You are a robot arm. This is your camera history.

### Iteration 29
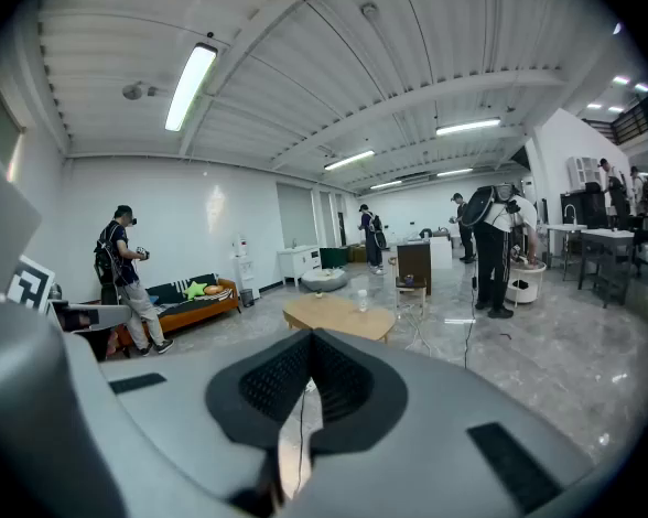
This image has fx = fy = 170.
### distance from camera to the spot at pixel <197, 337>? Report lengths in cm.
It's about 163 centimetres away.

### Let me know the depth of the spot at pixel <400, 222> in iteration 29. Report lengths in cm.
It's roughly 506 centimetres from the lens.


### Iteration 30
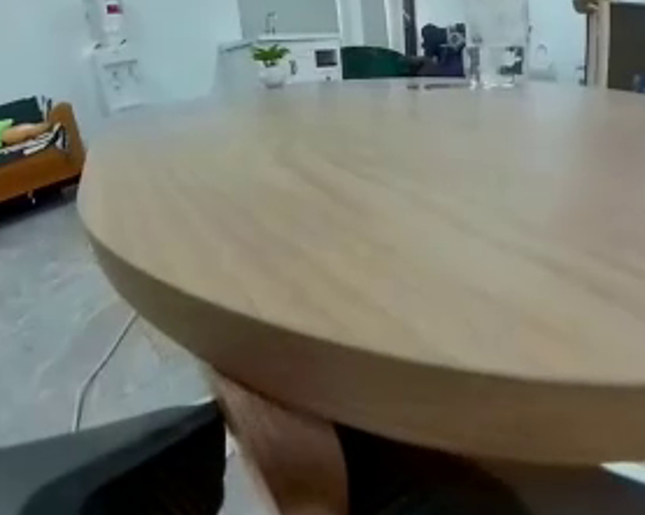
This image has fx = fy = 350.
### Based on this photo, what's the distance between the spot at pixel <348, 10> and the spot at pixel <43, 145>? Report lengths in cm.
About 343 centimetres.

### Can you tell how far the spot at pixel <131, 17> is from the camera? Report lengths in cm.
Close to 191 centimetres.

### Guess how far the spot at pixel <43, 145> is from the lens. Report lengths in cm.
Maybe 135 centimetres.

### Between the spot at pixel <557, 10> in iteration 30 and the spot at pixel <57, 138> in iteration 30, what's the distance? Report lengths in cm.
They're about 594 centimetres apart.

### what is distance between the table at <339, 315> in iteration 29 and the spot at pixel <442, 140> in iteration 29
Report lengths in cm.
~417 centimetres

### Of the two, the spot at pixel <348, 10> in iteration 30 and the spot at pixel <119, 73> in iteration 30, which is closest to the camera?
The spot at pixel <119, 73> in iteration 30 is closer to the camera.

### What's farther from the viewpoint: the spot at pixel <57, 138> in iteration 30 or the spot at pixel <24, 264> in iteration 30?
Probably the spot at pixel <57, 138> in iteration 30.

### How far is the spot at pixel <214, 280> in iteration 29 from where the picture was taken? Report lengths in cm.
Somewhere near 245 centimetres.

